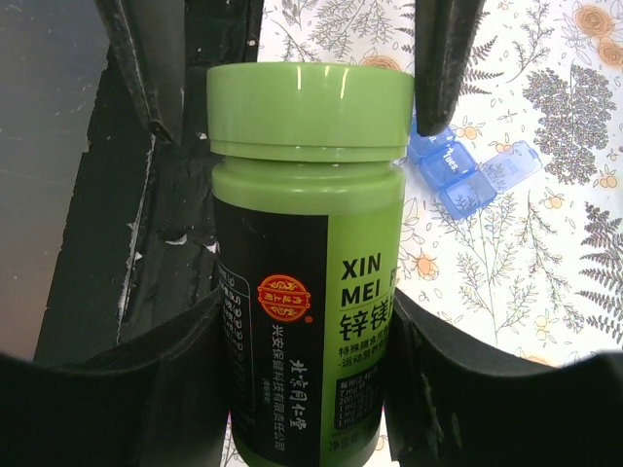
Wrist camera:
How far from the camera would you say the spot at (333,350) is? 3.5 inches
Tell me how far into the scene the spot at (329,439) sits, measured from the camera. 4.0 inches
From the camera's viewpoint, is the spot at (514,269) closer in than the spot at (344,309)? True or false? False
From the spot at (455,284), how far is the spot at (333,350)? 9.4 inches
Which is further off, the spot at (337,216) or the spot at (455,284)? The spot at (455,284)
